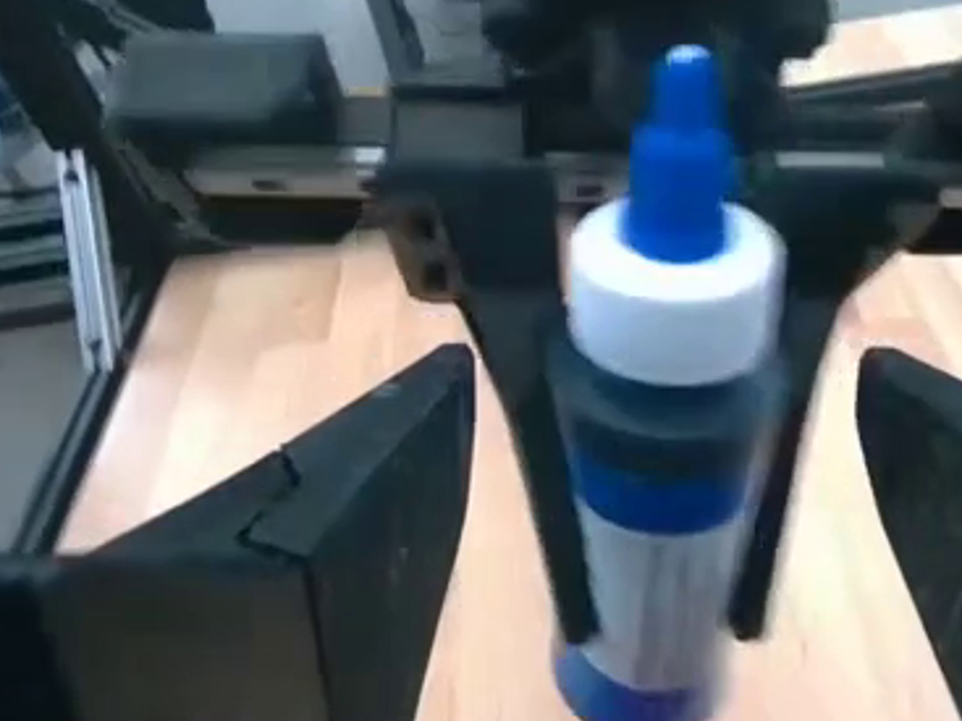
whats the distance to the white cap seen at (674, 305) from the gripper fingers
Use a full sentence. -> Right now, the white cap seen at (674, 305) is 16 millimeters from the gripper tips.
